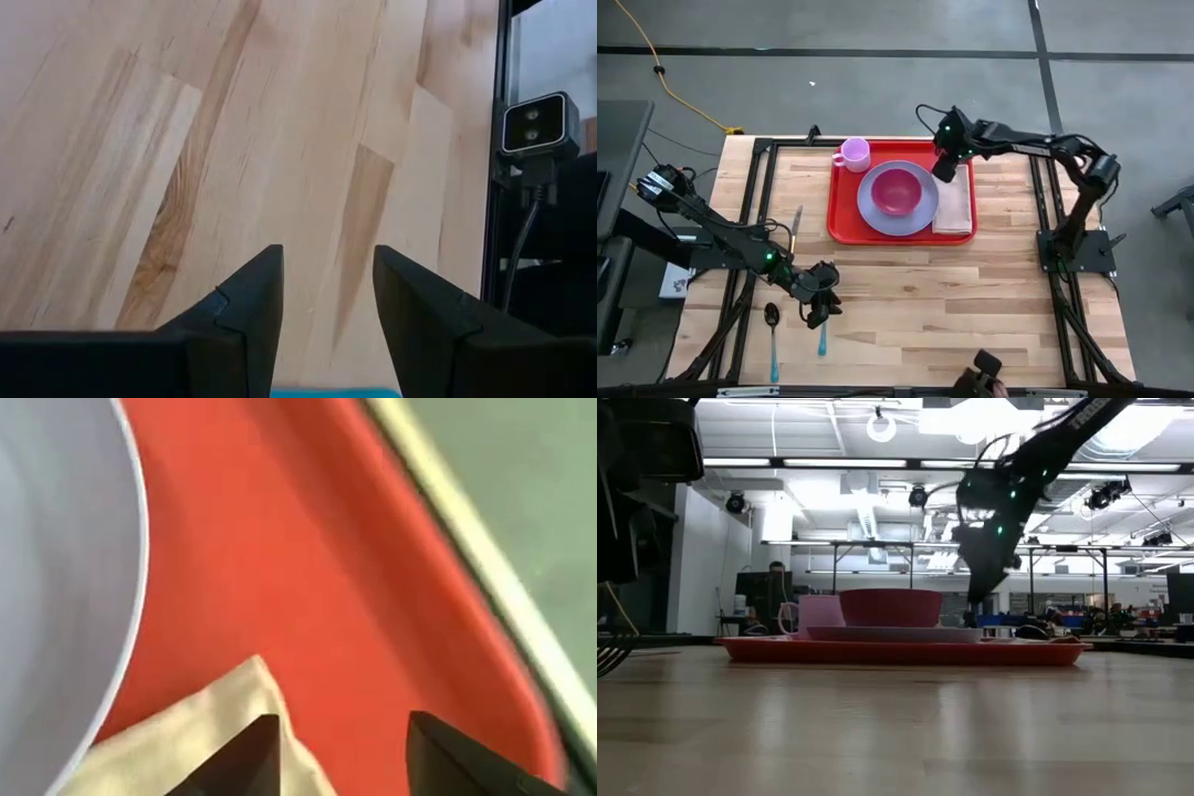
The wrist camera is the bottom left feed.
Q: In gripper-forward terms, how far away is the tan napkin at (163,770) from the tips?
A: About 5.0 centimeters, forward only.
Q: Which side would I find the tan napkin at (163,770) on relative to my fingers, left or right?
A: Confirmed: left.
